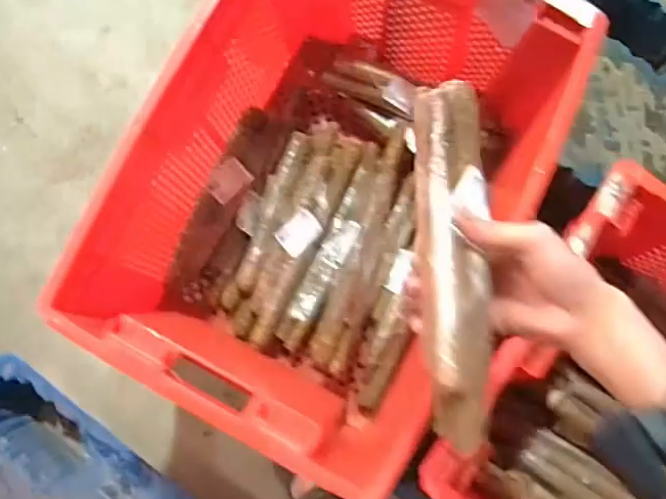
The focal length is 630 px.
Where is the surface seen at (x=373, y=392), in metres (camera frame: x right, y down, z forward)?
(0.061, 0.203, 0.889)

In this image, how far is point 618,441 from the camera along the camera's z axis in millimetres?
356

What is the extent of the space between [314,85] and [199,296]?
0.38m

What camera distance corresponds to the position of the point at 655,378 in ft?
1.21

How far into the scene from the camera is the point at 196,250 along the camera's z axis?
0.87 metres

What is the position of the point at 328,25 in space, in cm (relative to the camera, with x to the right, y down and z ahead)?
(0.3, -36.0, 96.5)

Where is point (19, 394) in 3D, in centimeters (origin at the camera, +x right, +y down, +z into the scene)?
(-55.2, 24.6, 99.1)

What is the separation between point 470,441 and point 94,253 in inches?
18.42

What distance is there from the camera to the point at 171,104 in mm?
705

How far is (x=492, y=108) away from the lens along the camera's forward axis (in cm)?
92.6

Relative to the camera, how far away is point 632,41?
1.01 m

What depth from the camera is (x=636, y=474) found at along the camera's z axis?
349 millimetres

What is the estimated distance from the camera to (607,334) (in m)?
0.39

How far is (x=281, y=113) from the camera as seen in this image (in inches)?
36.78
